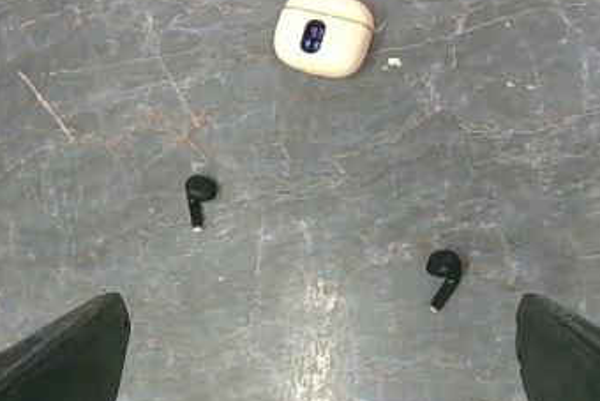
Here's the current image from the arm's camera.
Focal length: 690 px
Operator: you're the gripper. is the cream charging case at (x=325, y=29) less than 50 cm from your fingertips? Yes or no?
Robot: yes
